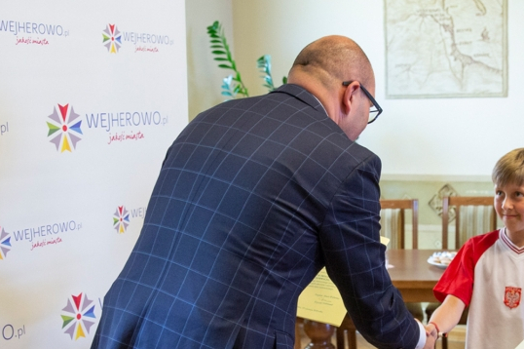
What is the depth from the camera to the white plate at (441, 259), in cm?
356.1
